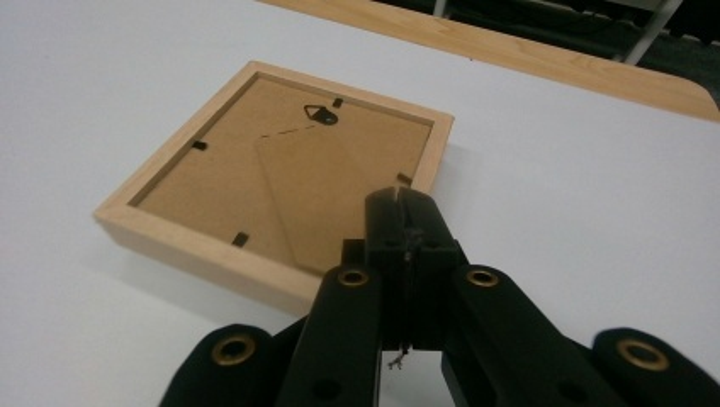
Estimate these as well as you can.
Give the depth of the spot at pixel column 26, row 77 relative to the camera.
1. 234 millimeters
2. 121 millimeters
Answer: 1.
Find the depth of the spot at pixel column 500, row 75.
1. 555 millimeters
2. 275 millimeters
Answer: 2.
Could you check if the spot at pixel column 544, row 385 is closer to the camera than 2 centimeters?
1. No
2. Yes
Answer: 1.
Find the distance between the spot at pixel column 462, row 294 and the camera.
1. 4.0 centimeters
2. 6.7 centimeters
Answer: 2.
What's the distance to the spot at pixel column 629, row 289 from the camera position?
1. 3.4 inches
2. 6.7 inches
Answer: 2.
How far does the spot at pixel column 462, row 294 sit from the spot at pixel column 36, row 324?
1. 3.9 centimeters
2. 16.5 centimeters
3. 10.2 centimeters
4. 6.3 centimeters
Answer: 2.
